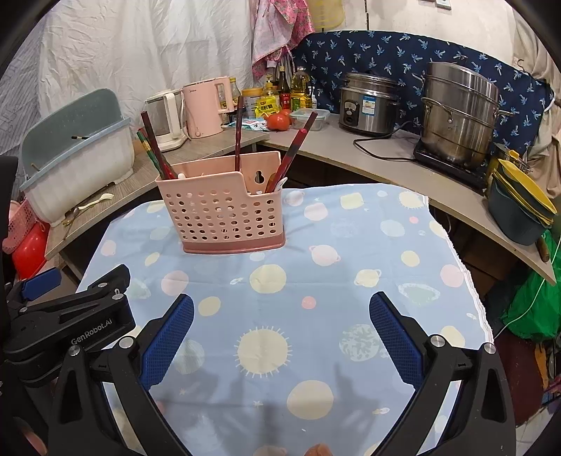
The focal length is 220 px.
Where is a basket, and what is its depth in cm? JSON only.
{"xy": [217, 211], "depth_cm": 30.9}
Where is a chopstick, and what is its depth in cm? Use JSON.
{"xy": [275, 178], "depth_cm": 27.5}
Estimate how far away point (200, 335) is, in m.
0.26
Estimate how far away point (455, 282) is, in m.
0.27
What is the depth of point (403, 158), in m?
0.59
